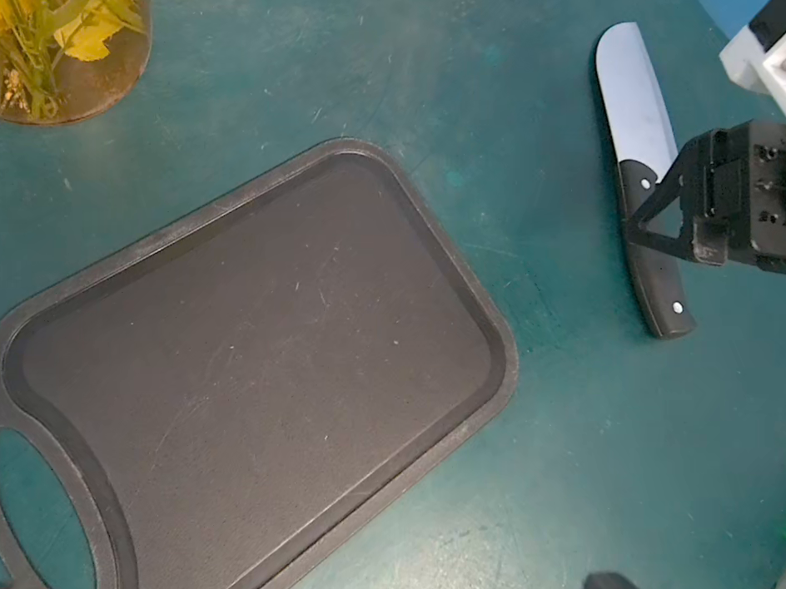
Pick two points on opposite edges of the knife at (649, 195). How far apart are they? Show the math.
Actual span ≈ 25.2 cm
Edges: (623, 22), (671, 337)
Span in the image = √((671 − 623)² + (337 − 22)²) = 319 px
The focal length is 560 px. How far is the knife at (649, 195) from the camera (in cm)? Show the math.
Depth = focal length × actual span / span in the image = 560 × 25.2 / 319 = 44.2 cm
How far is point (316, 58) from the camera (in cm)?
40.4
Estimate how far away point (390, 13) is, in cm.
43.0
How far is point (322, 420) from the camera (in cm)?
33.1
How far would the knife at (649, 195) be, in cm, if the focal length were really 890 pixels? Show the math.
Depth = focal length × actual span / span in the image = 890 × 25.2 / 319 = 70.3 cm
